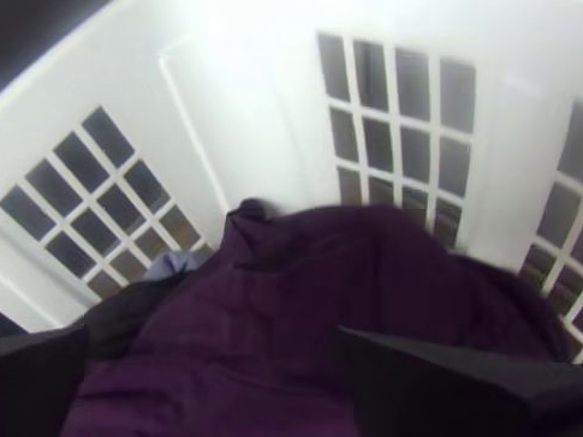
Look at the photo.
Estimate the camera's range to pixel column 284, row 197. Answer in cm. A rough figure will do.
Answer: 28 cm
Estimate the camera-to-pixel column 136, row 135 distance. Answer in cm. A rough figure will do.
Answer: 23 cm
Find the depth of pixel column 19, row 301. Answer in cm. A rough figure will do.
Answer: 20 cm
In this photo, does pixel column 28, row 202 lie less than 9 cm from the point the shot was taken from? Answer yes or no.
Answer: No
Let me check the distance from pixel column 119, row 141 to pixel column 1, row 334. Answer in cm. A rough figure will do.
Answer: 14 cm
